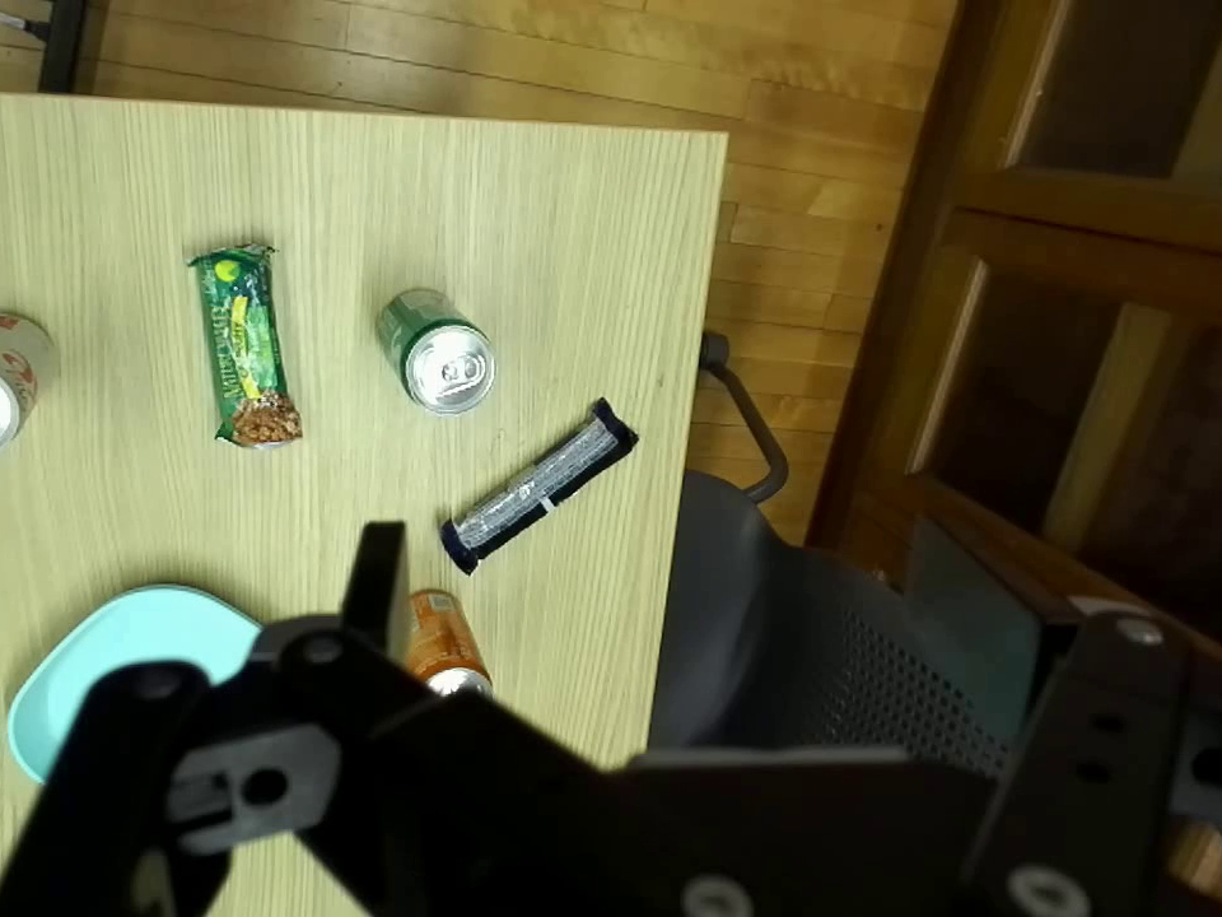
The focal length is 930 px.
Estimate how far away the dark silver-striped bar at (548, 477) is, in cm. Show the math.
Real size ≈ 15.8 cm
Edges: (450, 557), (620, 421)
Size in the image = √((620 - 450)² + (557 - 421)²) = 218 px
Distance = focal length × real size / size in the image = 930 × 15.8 / 218 = 67.4 cm
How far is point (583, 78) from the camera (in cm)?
118.6
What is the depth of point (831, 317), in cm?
139.2
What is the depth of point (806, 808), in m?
0.09
